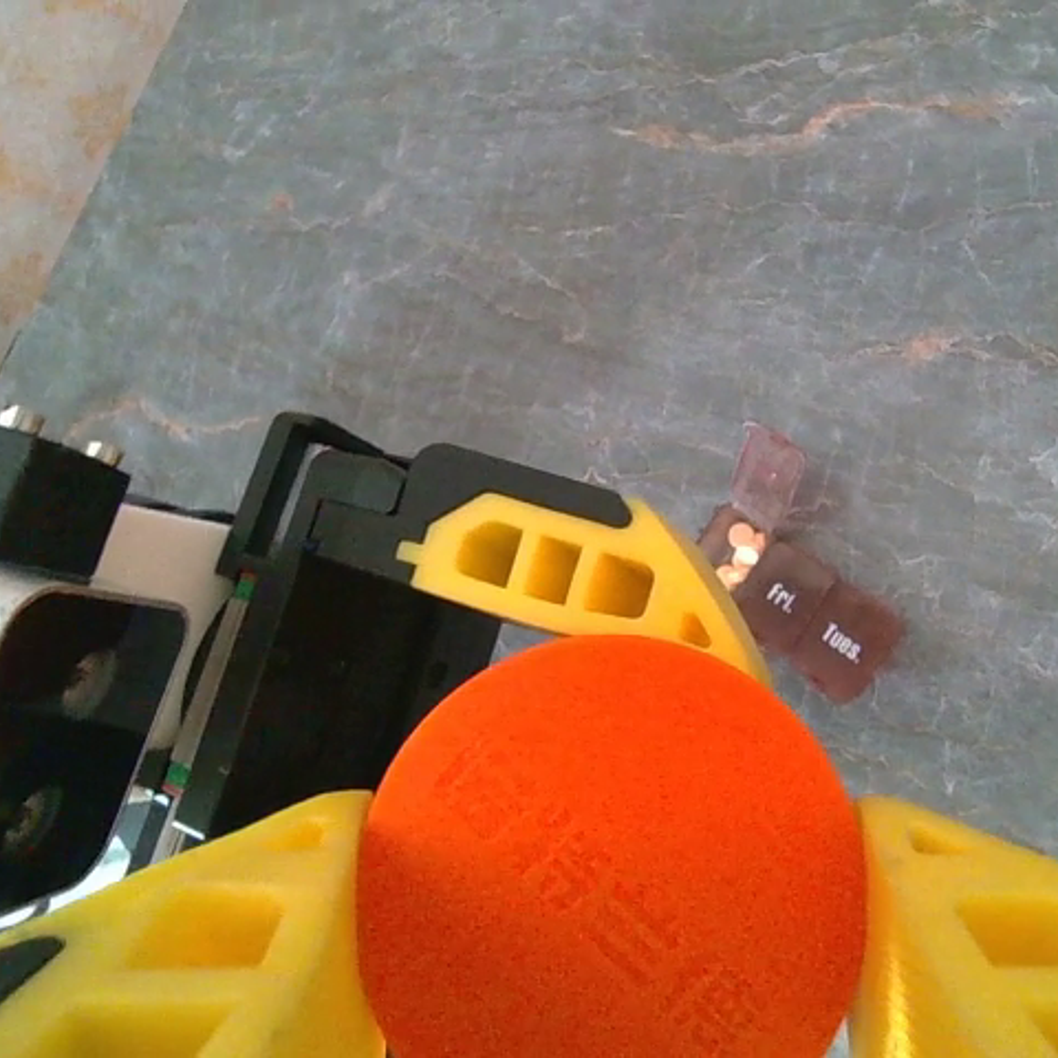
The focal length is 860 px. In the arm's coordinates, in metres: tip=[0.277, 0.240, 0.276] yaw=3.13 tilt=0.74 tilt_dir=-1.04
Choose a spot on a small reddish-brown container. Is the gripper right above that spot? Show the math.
Small reddish-brown container: at (803, 596)
Where the gripper would land: (627, 845)
Error right in the image: about -0.037 m (measured parallel to the ground, though from here the point appears right of the landing spot)
Error up in the image: about 0.045 m
Image right, in the arm's axes = (cos(yaw), sin(yaw)) = (cos(3.13), sin(3.13)) = (-1.000, 0.012)
Image up, in the arm's axes = (-sin(yaw), cos(yaw)) = (-0.012, -1.000)
Move = error right * image right + error up * image up = -0.037 * (-1.000, 0.012) + 0.045 * (-0.012, -1.000) = (0.036, -0.045) m
New position = tip + move = (0.277, 0.240) + (0.036, -0.045) = (0.313, 0.195) m
Distance to move = sqrt(0.036^2 + (-0.045)^2) = 0.058 m
Lined up (within 0.02 m)? 0.058 >= 0.02, so no
